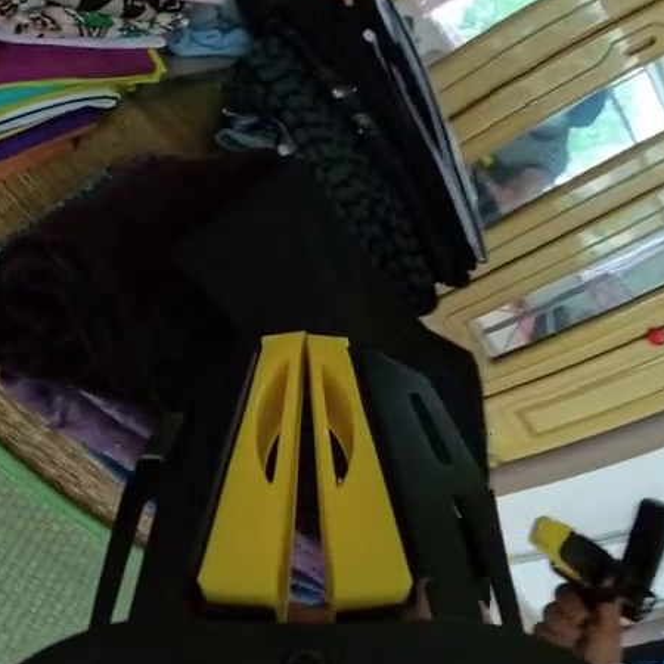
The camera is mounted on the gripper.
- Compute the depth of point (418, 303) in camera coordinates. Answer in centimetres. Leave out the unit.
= 61.6
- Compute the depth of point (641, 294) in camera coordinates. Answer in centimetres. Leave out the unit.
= 111.6
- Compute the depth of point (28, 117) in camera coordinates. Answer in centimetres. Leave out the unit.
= 30.8
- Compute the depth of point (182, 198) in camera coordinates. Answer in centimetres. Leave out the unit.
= 27.6
